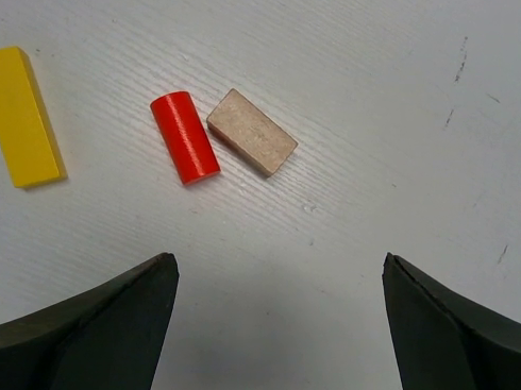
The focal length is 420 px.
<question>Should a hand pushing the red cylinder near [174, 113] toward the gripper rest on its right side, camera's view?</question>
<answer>no</answer>
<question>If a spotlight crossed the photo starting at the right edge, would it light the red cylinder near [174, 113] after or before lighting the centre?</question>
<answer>after</answer>
